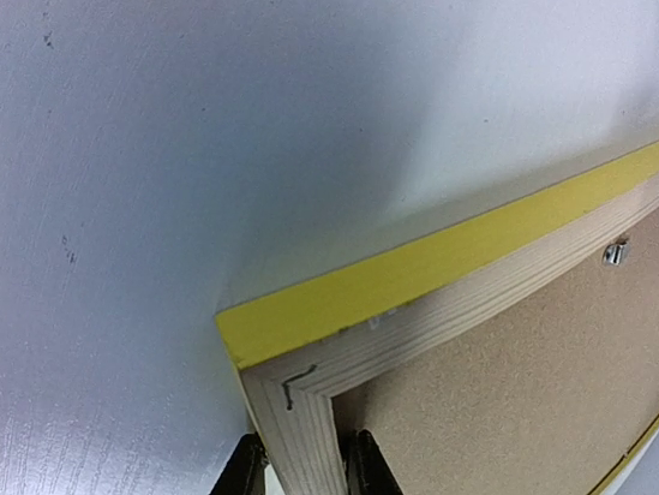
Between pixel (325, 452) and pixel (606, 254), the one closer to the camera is pixel (325, 452).
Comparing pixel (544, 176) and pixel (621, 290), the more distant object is pixel (621, 290).
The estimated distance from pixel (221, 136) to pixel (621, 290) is 17.8 centimeters.
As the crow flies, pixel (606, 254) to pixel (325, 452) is 12.6 centimeters.
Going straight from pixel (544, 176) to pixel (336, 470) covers 10.0 centimeters.
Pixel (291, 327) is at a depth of 7.4 centimeters.
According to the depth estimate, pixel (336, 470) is 8.7 centimeters from the camera.
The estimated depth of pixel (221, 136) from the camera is 6.9 centimeters.
